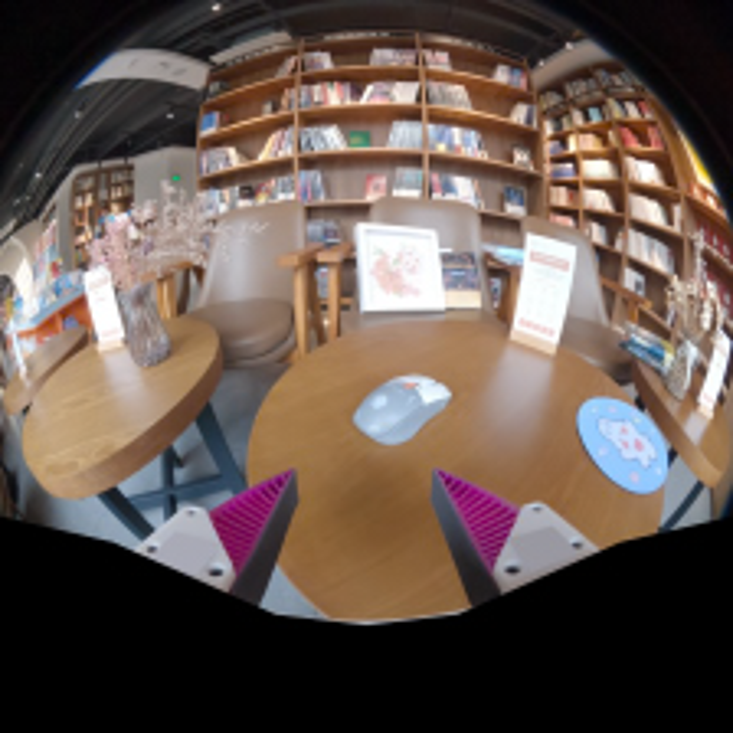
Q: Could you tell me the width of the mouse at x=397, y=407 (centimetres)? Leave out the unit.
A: 6.2
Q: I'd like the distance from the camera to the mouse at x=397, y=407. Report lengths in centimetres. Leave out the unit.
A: 30.0
